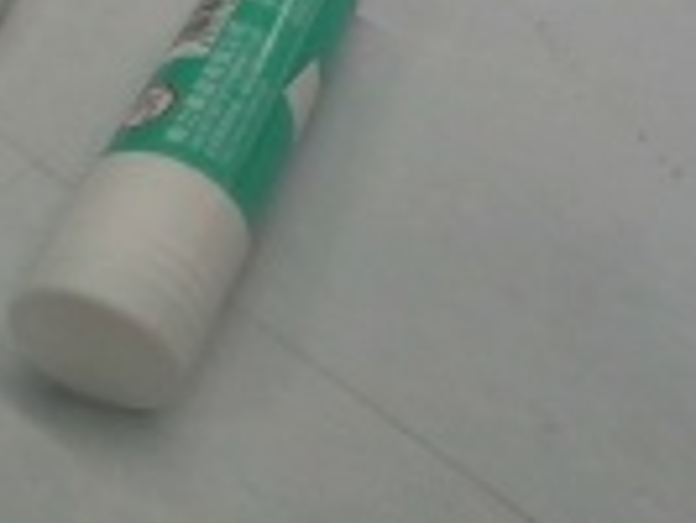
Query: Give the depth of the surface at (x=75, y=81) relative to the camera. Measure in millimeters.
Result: 200 mm
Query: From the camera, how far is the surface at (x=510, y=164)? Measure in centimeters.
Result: 19.6 cm
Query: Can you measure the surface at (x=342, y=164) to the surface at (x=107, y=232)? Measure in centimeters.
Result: 5.6 cm
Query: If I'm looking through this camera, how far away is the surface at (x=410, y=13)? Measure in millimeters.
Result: 218 mm
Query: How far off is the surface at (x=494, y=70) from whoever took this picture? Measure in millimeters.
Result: 211 mm
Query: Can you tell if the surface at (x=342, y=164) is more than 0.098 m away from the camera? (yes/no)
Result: yes
